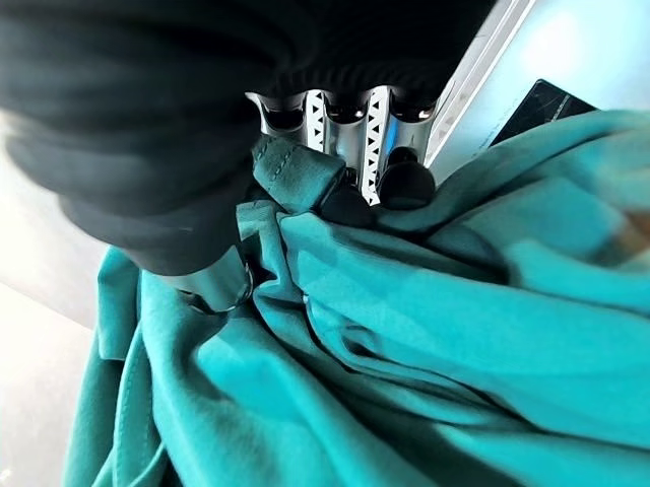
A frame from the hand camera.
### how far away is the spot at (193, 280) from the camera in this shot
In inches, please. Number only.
3.2

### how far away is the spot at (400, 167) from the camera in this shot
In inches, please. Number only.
4.5

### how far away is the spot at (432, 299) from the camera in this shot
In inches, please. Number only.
3.3

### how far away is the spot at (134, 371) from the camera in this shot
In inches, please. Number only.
3.6

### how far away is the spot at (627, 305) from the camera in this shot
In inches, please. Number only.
3.3

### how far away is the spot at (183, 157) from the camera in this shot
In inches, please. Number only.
2.2

